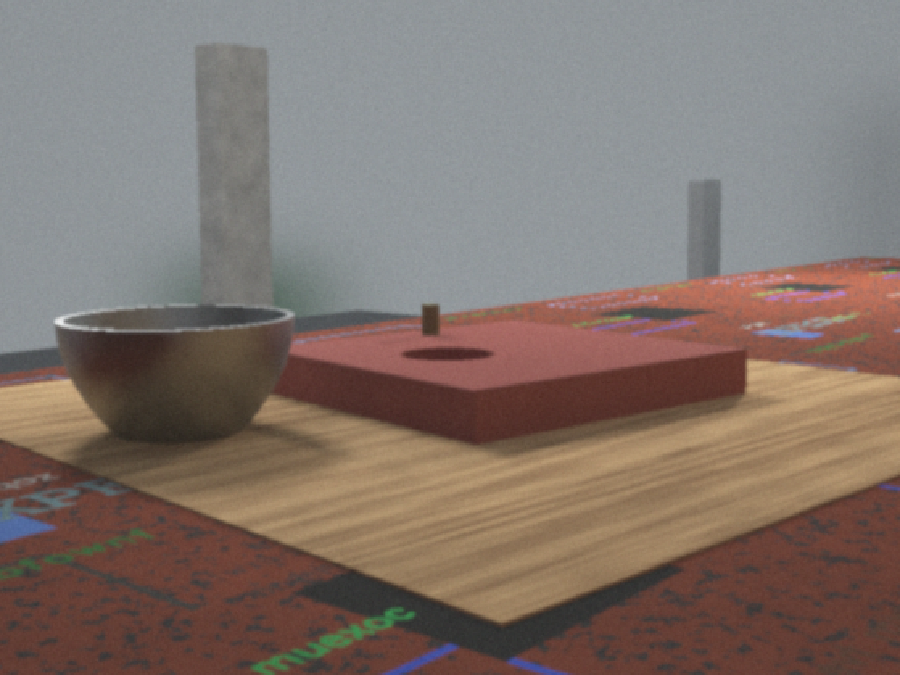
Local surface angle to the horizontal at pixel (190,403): 60°
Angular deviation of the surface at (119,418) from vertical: 35°
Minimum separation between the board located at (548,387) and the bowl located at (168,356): 2.7 centimeters
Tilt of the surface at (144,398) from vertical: 27°
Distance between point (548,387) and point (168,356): 13.9 centimeters
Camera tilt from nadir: 83°
